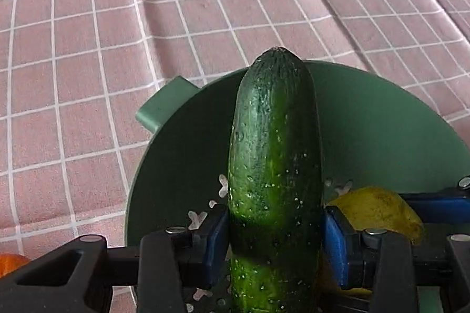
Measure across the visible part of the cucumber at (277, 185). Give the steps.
True size ~ 3.4 cm
Edge pixels: (228, 187), (323, 184)
Size in the image = sqrt((323 - 228)**2 + (187 - 184)**2) = 95 px
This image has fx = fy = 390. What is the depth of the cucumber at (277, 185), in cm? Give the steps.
Distance from the camera = focal length * true size / size in the image = 390 * 3.4 / 95 = 14.0 cm
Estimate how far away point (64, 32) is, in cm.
28.7
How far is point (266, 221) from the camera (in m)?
0.13
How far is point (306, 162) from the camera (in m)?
0.13
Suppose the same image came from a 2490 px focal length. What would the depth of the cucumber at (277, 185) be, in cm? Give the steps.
Distance from the camera = focal length * true size / size in the image = 2490 * 3.4 / 95 = 89.1 cm
